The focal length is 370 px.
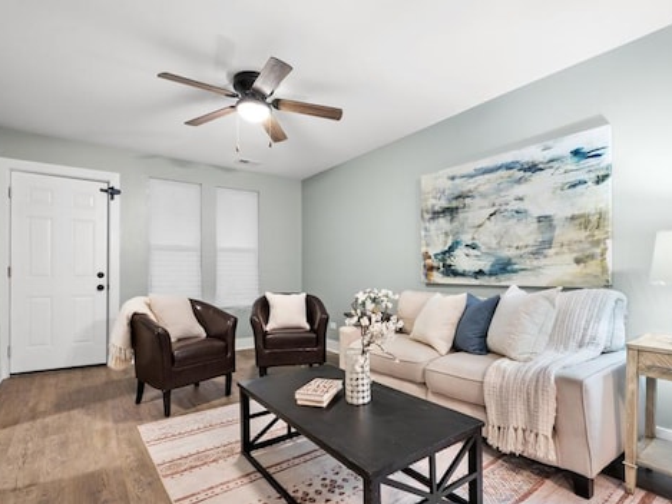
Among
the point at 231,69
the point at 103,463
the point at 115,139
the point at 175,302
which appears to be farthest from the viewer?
the point at 115,139

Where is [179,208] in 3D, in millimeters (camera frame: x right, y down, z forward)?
(-1996, -546, 4841)

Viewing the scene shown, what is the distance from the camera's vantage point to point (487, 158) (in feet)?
10.2

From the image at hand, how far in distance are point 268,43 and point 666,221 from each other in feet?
8.69

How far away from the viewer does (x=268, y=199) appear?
5.49 m

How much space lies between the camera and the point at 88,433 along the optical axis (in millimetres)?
2473

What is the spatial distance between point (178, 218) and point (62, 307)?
62.6 inches

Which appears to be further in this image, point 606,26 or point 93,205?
point 93,205

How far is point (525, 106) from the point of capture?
2891 millimetres

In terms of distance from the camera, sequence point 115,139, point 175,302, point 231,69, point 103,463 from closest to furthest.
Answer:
1. point 103,463
2. point 231,69
3. point 175,302
4. point 115,139

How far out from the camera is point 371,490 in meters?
1.19

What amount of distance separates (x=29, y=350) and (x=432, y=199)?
441 centimetres

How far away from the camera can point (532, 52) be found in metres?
2.45

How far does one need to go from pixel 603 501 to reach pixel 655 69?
8.05 ft

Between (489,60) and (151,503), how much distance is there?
326 cm

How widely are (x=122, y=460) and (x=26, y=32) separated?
262 cm

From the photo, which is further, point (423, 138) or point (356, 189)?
point (356, 189)

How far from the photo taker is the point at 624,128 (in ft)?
7.75

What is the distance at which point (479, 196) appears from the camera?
317 centimetres

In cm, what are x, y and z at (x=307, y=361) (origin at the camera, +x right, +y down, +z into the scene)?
(-27, 107, 353)

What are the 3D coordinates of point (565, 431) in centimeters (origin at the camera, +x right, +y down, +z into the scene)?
(113, 89, 174)

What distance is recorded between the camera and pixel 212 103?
3253mm

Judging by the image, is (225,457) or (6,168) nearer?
(225,457)
